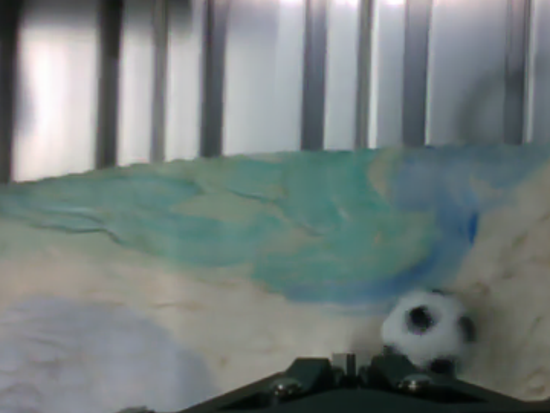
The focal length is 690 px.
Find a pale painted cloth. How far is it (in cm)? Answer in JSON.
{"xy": [92, 294], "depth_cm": 25.4}
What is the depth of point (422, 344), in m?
0.26
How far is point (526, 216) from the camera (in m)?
0.26
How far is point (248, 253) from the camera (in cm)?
25.6
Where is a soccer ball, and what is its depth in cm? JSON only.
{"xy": [428, 325], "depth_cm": 25.8}
